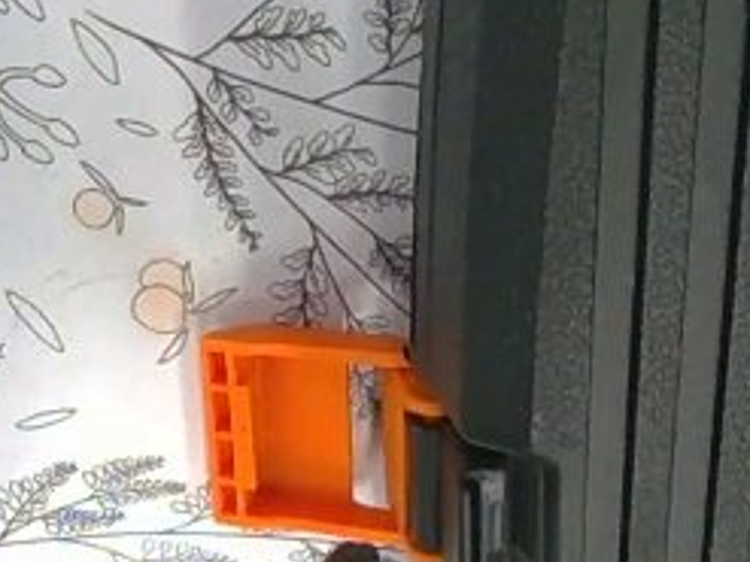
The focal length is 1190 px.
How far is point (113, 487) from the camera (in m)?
0.220
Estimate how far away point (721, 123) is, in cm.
14.0
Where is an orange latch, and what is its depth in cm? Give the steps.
Location: (274, 378)
Opposite edges: (320, 534), (324, 333)
Size in the image = √((324 - 320)² + (534 - 333)²) = 201 px
True size ≈ 3.7 cm
Depth = focal length × true size / size in the image = 1190 × 3.7 / 201 = 21.9 cm
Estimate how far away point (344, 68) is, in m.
0.196
